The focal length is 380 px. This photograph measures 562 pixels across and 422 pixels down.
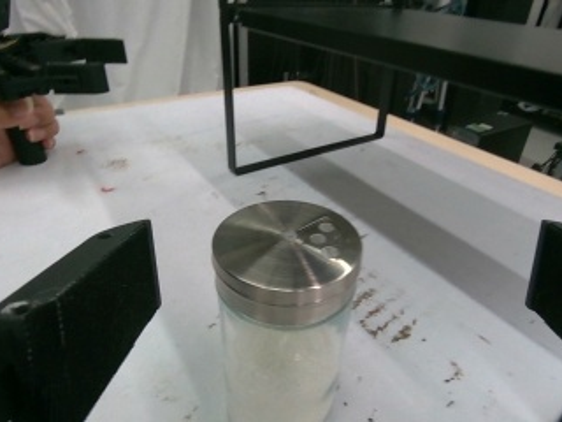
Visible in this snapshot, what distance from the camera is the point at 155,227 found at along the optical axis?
30.2 centimetres

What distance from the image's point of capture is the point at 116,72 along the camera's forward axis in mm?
1658

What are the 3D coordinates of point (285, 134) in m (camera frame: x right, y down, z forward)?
(0.006, -0.095, 0.475)

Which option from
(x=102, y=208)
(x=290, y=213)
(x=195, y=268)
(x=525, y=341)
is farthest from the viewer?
(x=102, y=208)

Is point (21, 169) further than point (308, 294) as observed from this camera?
Yes

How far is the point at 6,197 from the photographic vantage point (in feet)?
1.107

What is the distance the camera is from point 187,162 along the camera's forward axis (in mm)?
401

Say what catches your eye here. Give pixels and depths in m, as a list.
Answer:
- shaker (283, 305): 0.108 m

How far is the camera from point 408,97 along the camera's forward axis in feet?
7.103

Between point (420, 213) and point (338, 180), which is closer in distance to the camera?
point (420, 213)

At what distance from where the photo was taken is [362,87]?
1952mm

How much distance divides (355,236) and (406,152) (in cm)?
34.6

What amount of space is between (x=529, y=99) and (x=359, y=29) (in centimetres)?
11.4

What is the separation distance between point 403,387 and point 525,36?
221 mm

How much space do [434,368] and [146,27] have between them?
5.907ft

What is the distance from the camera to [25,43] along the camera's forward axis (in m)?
0.355

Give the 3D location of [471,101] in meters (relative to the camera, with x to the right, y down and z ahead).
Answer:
(1.131, -0.652, 2.182)

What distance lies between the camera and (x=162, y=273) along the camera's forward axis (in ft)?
0.849
